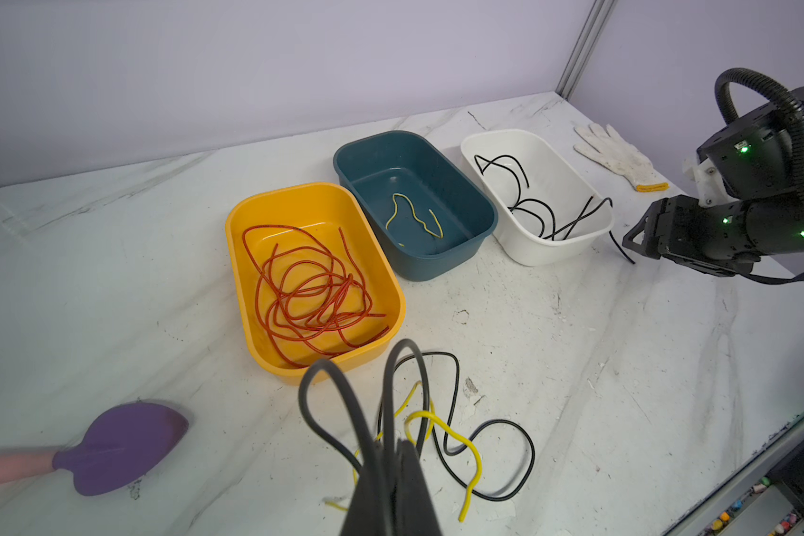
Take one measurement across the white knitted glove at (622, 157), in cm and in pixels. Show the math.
Real span ≈ 22.0 cm
Edge pixels: (576, 127), (668, 187)
Span in the image = √((668 - 576)² + (187 - 127)²) = 110 px
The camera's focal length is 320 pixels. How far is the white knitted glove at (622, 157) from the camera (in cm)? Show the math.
Depth = focal length · real span / span in the image = 320 · 22.0 / 110 = 64.0 cm
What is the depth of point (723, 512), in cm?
32.2
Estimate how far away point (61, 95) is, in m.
0.46
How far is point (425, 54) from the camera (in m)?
0.64
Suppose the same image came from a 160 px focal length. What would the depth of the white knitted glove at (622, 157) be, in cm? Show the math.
Depth = focal length · real span / span in the image = 160 · 22.0 / 110 = 32.0 cm
